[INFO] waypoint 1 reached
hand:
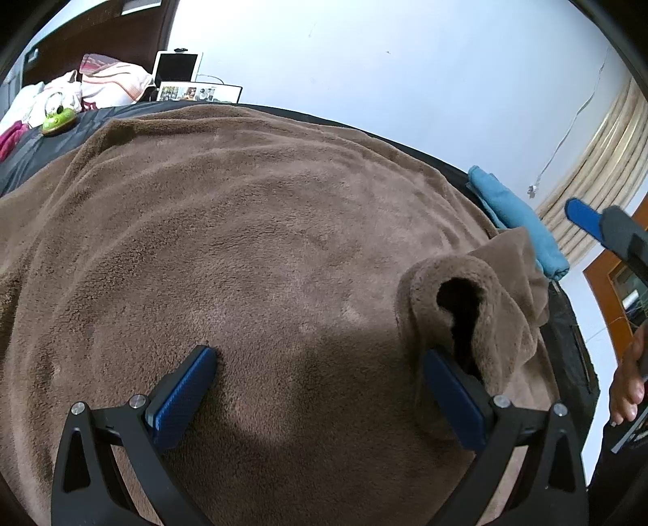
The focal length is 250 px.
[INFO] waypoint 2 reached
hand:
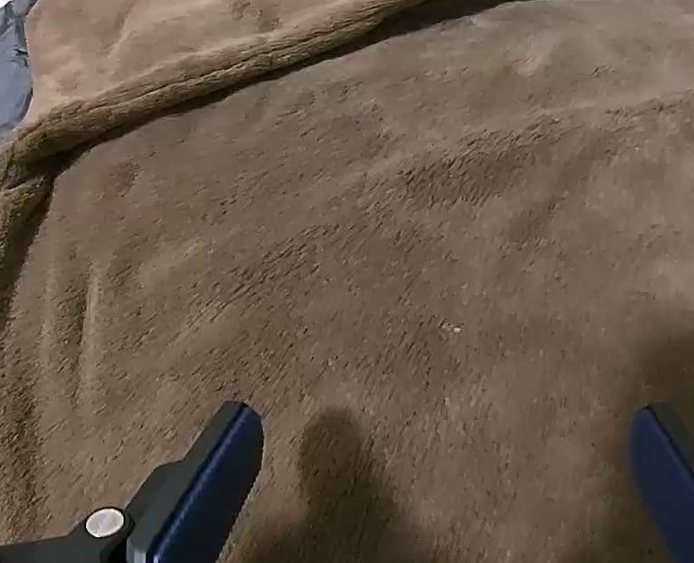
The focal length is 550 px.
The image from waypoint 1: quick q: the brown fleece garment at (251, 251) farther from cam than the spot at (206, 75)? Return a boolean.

false

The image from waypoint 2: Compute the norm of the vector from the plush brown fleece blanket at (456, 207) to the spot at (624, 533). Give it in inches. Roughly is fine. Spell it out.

five inches

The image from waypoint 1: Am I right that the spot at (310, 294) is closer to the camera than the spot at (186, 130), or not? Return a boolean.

true

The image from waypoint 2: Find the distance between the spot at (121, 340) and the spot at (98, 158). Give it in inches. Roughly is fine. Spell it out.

four inches

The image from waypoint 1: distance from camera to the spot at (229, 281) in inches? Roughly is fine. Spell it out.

five inches

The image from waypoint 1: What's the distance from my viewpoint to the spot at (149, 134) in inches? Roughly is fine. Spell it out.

seven inches

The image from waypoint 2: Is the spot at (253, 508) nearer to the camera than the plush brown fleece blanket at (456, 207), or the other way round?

the spot at (253, 508)

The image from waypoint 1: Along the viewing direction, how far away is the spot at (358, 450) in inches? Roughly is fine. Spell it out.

four inches

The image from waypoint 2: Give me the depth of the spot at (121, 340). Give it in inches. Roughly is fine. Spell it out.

seven inches

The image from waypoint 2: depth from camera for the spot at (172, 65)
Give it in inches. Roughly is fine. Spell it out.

nine inches

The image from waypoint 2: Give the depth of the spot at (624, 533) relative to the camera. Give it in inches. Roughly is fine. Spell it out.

four inches

